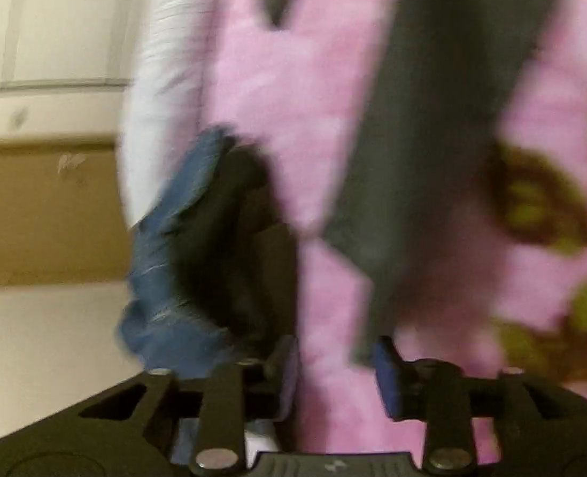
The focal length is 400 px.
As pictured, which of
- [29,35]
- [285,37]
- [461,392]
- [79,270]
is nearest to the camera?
[461,392]

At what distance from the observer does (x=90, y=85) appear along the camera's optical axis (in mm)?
1710

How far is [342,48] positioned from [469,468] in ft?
1.056

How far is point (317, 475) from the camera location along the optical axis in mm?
59

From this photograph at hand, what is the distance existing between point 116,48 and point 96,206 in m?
0.797

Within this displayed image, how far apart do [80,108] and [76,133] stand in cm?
13.0

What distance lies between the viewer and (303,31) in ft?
1.229

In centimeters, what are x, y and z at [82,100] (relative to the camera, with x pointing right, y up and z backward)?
(-106.9, 68.3, -171.7)

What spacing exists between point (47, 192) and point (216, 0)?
1.538m

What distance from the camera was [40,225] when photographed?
1.787m

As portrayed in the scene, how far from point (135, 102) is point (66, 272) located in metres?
1.489

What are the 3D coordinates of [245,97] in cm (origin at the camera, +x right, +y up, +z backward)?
(-7.1, 19.9, -54.1)

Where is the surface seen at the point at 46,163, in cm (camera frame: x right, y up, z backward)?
(-123.7, 37.7, -169.6)

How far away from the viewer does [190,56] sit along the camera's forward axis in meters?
0.717

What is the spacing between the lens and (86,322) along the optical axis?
69.11 inches

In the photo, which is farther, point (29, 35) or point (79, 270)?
point (79, 270)

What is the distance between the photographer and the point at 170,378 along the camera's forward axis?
9.2 cm

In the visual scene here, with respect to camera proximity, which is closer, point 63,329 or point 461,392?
point 461,392

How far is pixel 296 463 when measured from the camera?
0.204 ft

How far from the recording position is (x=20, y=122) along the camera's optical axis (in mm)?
1607

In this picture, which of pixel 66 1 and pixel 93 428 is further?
pixel 66 1

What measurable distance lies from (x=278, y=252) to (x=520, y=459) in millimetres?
333

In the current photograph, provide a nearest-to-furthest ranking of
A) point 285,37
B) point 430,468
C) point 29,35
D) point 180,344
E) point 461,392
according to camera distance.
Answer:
point 430,468
point 461,392
point 180,344
point 285,37
point 29,35
